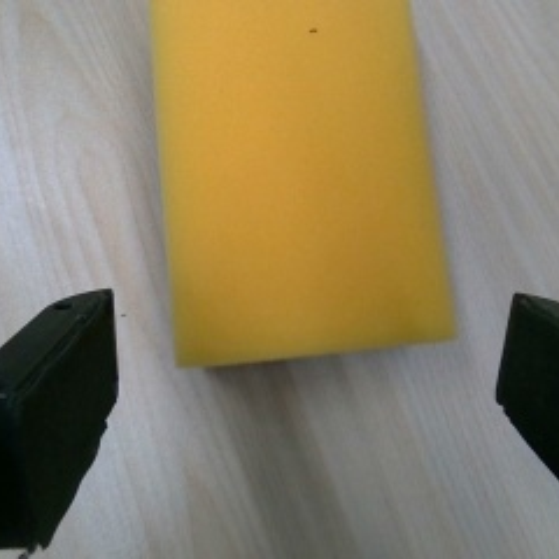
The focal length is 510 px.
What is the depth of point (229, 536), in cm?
15.1
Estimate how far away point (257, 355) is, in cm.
12.5
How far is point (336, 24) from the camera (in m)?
0.132
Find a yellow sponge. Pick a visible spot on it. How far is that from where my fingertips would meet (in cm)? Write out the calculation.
Where the fingertips would meet: at (297, 308), depth ≈ 11.2 cm
Yellow sponge: at (308, 269), depth ≈ 12.6 cm
Ahead = object depth − fingertip depth = 12.6 − 11.2 = 1.4 cm
Right of the fingertips ≈ 0.4 cm
Down from the fingertips ≈ -0.9 cm
Total distance = √(ahead² + right² + down²) = √(1.4² + 0.4² + (-0.9)²) = 1.7 cm
